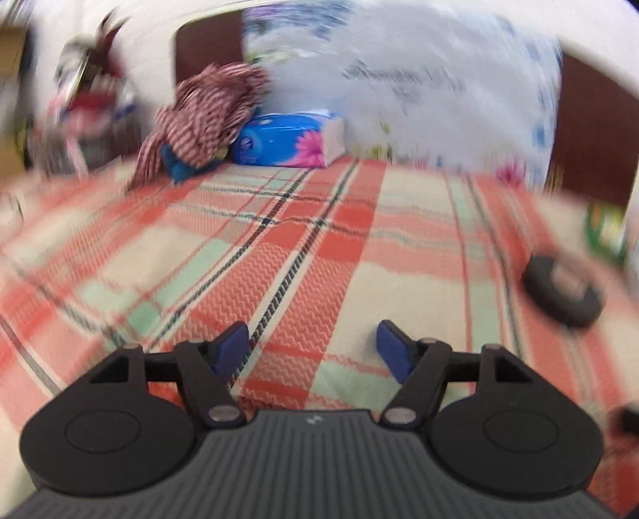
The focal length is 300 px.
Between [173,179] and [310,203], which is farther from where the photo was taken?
[173,179]

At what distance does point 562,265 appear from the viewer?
0.570 ft

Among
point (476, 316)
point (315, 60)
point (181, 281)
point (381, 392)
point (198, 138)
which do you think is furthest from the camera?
point (315, 60)

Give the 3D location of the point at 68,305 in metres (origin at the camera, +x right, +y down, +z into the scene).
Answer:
(-0.175, 0.034, 0.160)

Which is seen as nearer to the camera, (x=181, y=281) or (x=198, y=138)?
(x=181, y=281)

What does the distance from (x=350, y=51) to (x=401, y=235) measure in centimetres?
29.0

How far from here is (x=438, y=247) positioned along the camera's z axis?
219 millimetres

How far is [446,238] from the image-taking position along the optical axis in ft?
0.748

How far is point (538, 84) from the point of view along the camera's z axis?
272 mm

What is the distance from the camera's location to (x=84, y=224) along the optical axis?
0.255 meters

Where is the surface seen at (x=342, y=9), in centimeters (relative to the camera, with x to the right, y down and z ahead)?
(4.4, -34.8, 30.6)

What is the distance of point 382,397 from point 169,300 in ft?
0.448

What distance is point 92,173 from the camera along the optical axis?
1.351ft

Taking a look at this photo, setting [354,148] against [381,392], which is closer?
[381,392]

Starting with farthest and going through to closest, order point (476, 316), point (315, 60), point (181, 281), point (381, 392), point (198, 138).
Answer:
point (315, 60), point (198, 138), point (181, 281), point (476, 316), point (381, 392)

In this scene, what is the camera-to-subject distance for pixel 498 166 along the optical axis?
36.0 centimetres

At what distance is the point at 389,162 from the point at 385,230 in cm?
22.1

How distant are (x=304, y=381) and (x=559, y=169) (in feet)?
1.535

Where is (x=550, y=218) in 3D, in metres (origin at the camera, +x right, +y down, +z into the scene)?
(0.283, -0.047, 0.266)

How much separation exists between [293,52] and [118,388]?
450 mm

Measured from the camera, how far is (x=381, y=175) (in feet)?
1.114

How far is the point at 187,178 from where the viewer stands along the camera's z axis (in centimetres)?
34.1

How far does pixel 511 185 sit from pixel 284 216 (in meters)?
0.317
